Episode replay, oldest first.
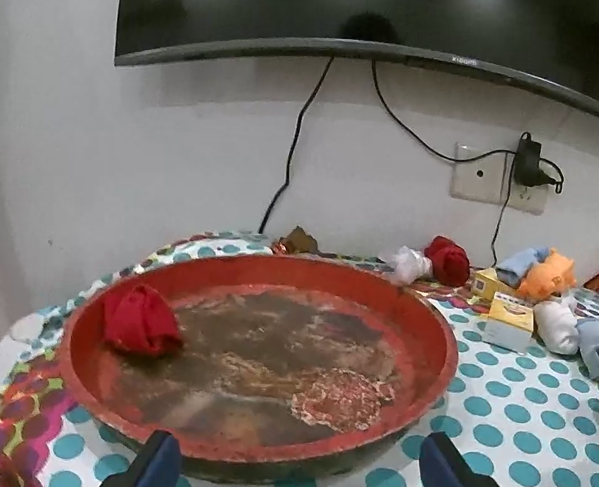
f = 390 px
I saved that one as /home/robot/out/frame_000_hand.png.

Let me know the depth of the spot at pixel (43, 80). 593 mm
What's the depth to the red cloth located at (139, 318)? 281 mm
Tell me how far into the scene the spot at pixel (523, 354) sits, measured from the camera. 343 mm
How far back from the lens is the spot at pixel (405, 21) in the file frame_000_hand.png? 429 mm
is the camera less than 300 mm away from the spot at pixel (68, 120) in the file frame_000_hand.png No
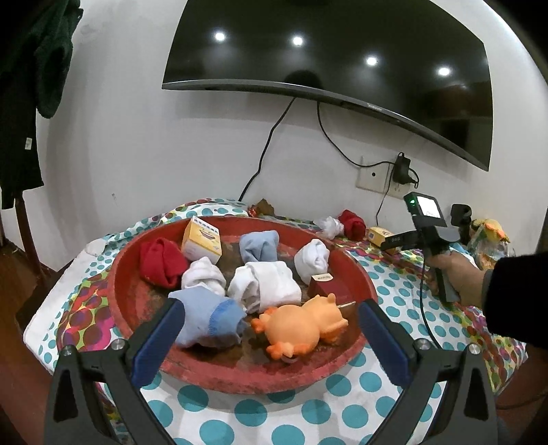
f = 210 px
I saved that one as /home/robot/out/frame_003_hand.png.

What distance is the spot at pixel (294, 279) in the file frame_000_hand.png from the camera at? 467 mm
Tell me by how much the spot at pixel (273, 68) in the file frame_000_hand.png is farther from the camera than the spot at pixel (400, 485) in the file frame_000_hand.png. 376 mm
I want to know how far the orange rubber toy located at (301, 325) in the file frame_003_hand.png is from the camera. 166 mm
